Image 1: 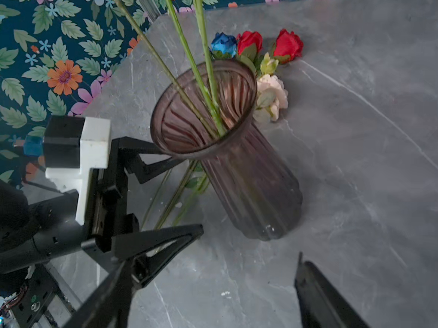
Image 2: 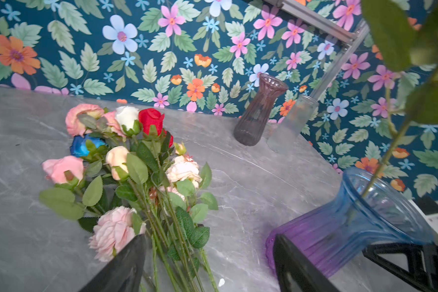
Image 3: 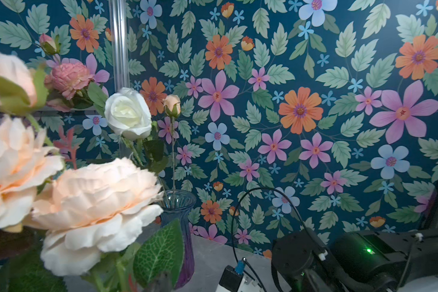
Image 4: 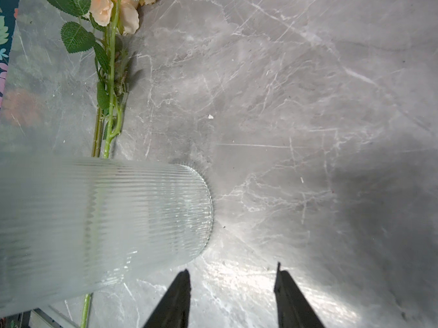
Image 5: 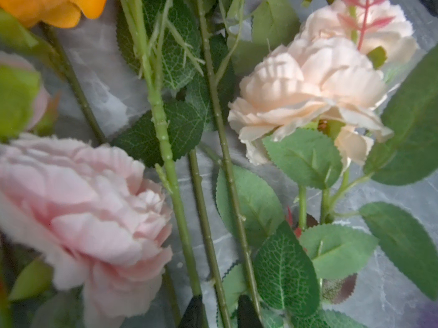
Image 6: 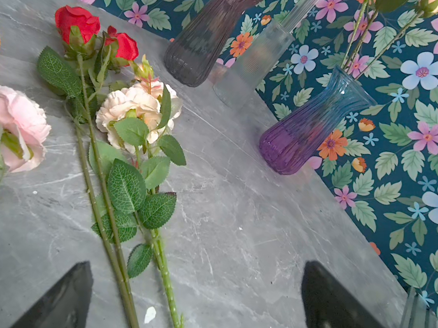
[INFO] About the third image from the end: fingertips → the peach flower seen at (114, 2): 29.6 cm
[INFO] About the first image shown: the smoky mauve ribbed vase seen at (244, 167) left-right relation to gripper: Right
